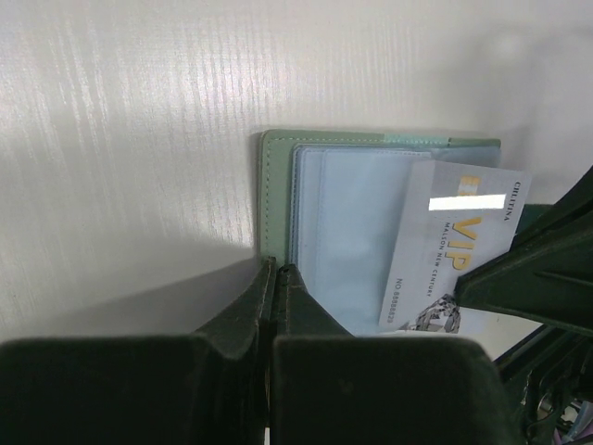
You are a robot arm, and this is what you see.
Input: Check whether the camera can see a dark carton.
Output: No
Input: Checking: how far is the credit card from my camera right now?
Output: 17.2 centimeters
